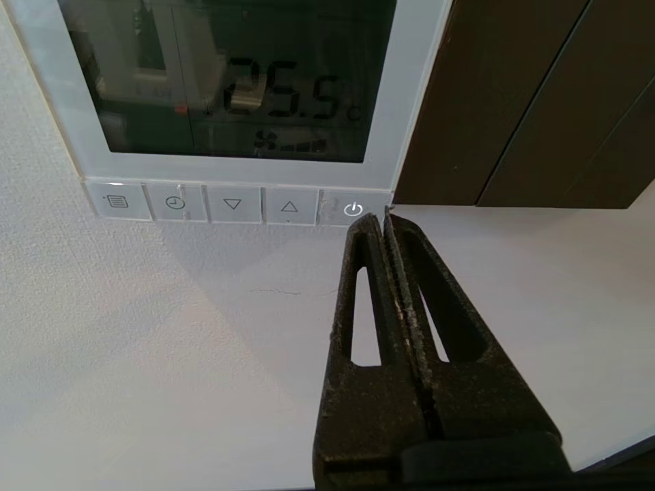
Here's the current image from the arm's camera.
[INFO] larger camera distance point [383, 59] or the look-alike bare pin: No look-alike bare pin in this image
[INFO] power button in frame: Yes
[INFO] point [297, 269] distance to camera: 174 mm
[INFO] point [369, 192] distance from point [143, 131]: 58 mm
